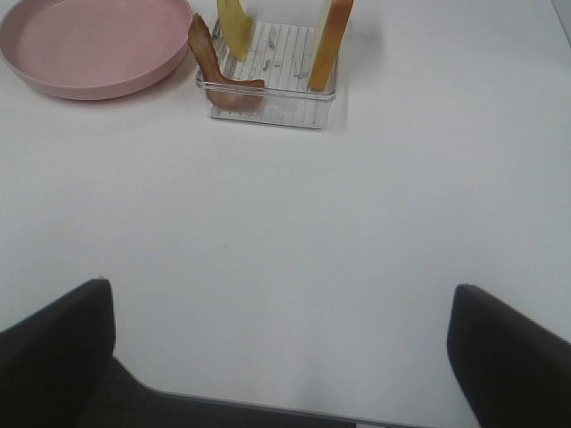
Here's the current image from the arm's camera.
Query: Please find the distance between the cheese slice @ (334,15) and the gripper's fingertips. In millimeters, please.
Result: Around 347 millimeters, I'd say.
